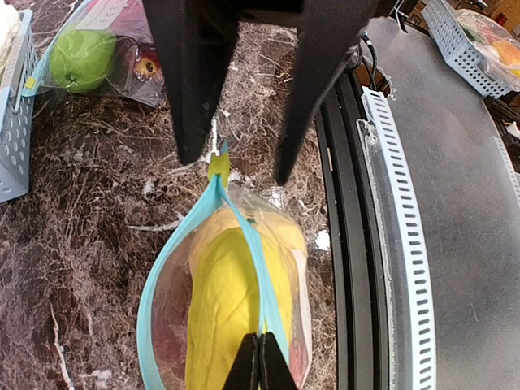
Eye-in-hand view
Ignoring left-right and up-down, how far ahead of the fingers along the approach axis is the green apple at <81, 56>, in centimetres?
17.5
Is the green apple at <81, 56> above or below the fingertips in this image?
above
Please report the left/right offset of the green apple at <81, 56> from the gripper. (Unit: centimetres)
left 16.3
